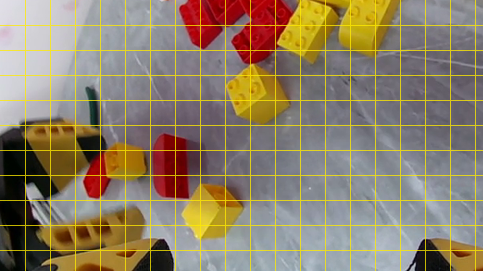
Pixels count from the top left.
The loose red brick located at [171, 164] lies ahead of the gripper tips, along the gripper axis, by 7.5 inches.
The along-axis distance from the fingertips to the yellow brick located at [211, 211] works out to 5.2 inches.
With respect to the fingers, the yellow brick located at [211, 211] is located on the left.
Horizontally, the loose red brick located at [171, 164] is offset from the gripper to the left.
